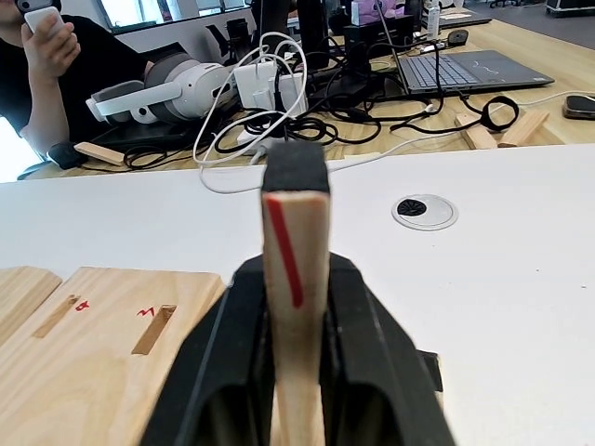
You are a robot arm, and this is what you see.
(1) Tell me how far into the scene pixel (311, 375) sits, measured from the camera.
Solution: 7.3 cm
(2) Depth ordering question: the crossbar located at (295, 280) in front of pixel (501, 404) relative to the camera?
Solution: Yes
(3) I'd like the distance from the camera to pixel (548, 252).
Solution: 21.5 cm
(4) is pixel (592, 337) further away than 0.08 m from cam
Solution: Yes
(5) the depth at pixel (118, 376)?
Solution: 16.3 cm
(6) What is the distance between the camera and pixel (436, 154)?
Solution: 35.5 cm
